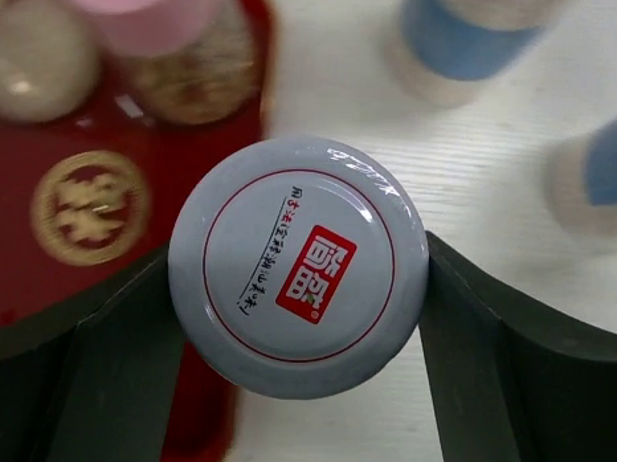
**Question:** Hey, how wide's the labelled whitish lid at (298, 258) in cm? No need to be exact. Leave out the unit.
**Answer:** 6

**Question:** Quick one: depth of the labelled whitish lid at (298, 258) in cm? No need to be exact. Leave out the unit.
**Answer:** 12

